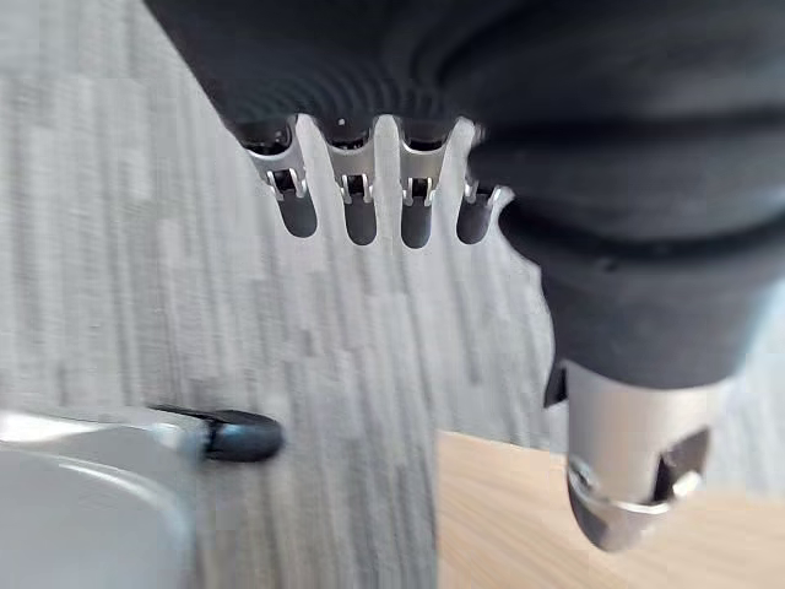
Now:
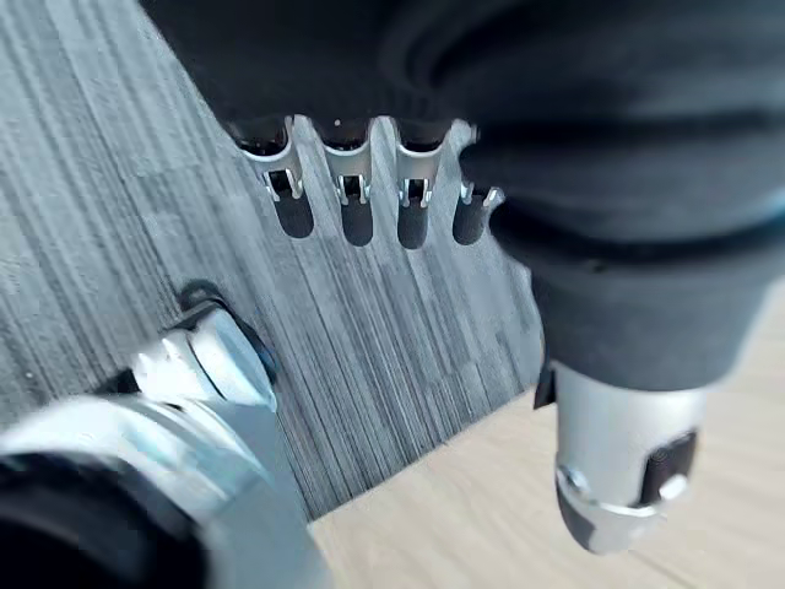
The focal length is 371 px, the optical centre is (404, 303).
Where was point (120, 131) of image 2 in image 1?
[188, 341]
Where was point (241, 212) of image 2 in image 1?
[278, 417]
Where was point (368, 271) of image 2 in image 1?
[388, 477]
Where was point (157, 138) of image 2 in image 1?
[220, 347]
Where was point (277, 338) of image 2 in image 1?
[287, 554]
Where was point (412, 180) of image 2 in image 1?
on the gripper
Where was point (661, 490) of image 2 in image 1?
on the gripper
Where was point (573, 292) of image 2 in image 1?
on the gripper
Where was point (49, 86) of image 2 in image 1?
[135, 299]
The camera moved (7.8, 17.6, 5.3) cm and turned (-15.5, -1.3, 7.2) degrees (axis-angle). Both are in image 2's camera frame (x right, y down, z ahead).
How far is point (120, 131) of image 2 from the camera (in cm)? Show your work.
In image 1: (188, 341)
Lens distortion: small
With the camera's turn undone = (188, 341) rotated by (15.5, 1.3, -7.2) degrees = (199, 266)
Disparity in y = 266 - 131 = 135 px
Pixels from centre = 266 - 303 = -37 px
Depth = (focal length × move down - pixels from centre × move ahead) / disparity = (371 × 17.6 - (-37) × 5.3) / 135 = (6529.6 - (-196.1)) / 135 = 6725.7 / 135 = 49.8 cm
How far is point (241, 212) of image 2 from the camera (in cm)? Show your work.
In image 1: (278, 417)
Lens distortion: small
With the camera's turn undone = (278, 417) rotated by (15.5, 1.3, -7.2) degrees = (301, 326)
Disparity in y = 326 - 212 = 114 px
Pixels from centre = 326 - 303 = 23 px
Depth = (focal length × move down - pixels from centre × move ahead) / disparity = (371 × 17.6 - 23 × 5.3) / 114 = (6529.6 - 121.9) / 114 = 6407.7 / 114 = 56.2 cm
